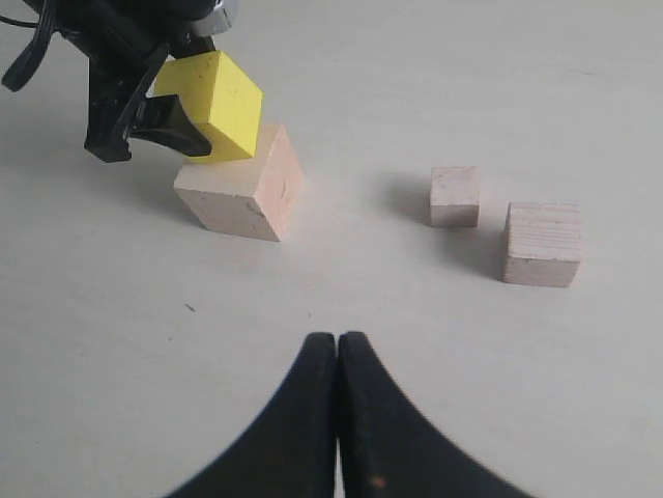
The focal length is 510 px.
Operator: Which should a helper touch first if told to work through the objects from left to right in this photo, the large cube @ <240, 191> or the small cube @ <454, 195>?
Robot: The large cube.
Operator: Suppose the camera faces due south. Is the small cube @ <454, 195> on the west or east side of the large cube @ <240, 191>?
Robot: West.
